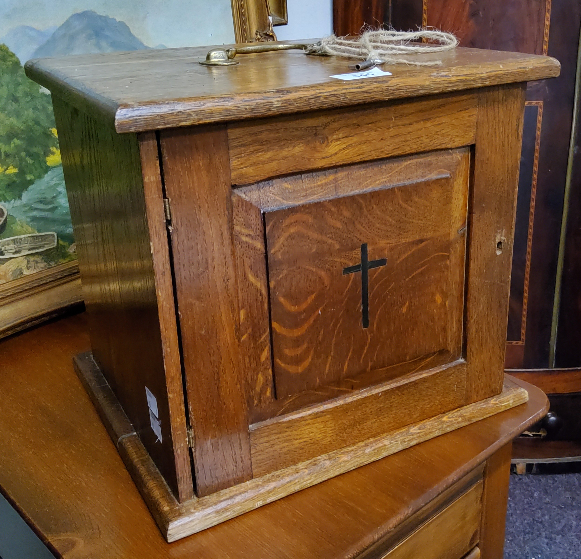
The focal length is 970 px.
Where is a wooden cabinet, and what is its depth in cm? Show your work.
Pixel: (287, 260)
Opposite edges: (104, 415), (547, 57)
Span in the image = sqrt((547 - 104)^2 + (415 - 57)^2) = 570 px
Actual span ≈ 46.3 cm
Depth = focal length * actual span / span in the image = 970 * 46.3 / 570 = 78.8 cm
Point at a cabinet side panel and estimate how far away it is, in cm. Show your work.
Pixel: (117, 271)
Opposite edges: (85, 114), (175, 492)
Span in the image = sqrt((175 - 85)^2 + (492 - 114)^2) = 389 px
Actual span ≈ 32.8 cm
Depth = focal length * actual span / span in the image = 970 * 32.8 / 389 = 81.8 cm
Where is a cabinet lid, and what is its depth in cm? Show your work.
Pixel: (257, 83)
Opposite edges: (33, 79), (558, 71)
Span in the image = sqrt((558 - 33)^2 + (79 - 71)^2) = 525 px
Actual span ≈ 40.8 cm
Depth = focal length * actual span / span in the image = 970 * 40.8 / 525 = 75.4 cm
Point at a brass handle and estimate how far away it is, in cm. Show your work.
Pixel: (253, 49)
Opposite edges: (200, 61), (319, 44)
Span in the image = sqrt((319 - 200)^2 + (61 - 44)^2) = 120 px
Actual span ≈ 11.1 cm
Depth = focal length * actual span / span in the image = 970 * 11.1 / 120 = 89.7 cm
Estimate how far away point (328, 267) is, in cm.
78.6
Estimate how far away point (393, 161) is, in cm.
79.1
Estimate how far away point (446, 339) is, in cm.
87.4
